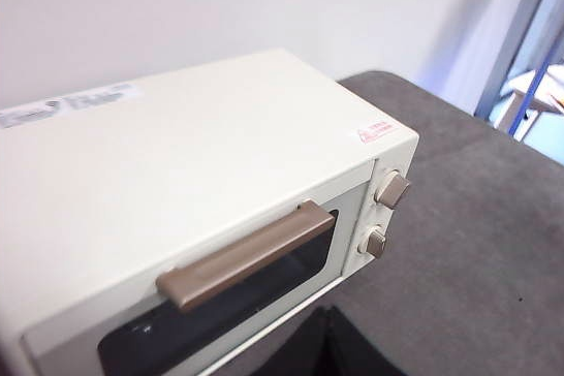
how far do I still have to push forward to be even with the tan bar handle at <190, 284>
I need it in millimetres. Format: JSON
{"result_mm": 155}

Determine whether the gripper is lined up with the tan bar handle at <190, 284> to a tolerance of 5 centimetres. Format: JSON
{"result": false}

